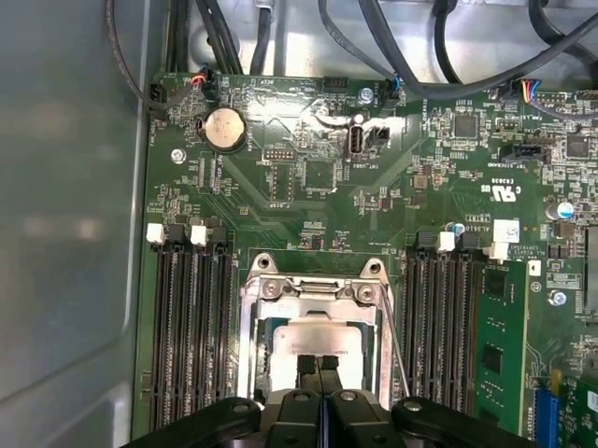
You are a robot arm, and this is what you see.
Prompt: The surface at 164,181 is how far from the camera, in centimeters?
Response: 18.9 cm.

Prompt: The surface at 126,195 is how far from the camera, in centimeters?
Response: 17.5 cm.

Prompt: The surface at 563,96 is how far from the camera, in centimeters?
Response: 18.9 cm.

Prompt: The surface at 591,337 is how far from the camera, in centimeters?
Response: 18.4 cm.

Prompt: The surface at 267,340 is how far from the camera, in centimeters?
Response: 18.2 cm.

Prompt: The surface at 247,224 is how far from the camera, in centimeters?
Response: 18.8 cm.

